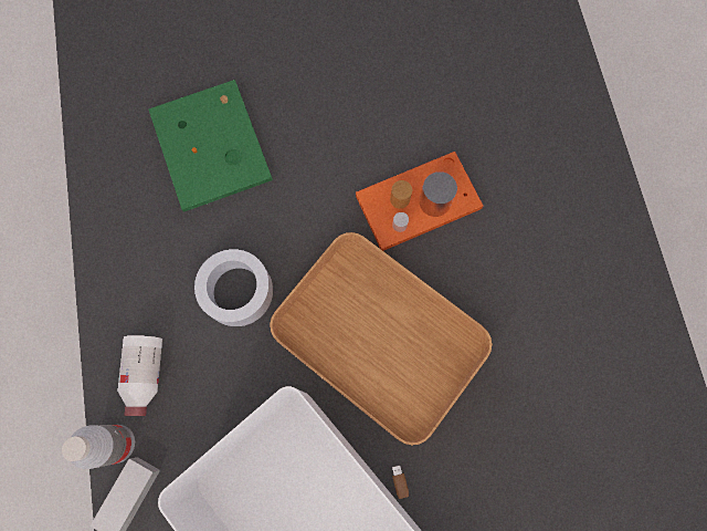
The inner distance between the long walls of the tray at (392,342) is 8in.
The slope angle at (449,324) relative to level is 1 degree.
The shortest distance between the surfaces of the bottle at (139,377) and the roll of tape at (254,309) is 3in.
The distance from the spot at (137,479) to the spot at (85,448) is 5in.
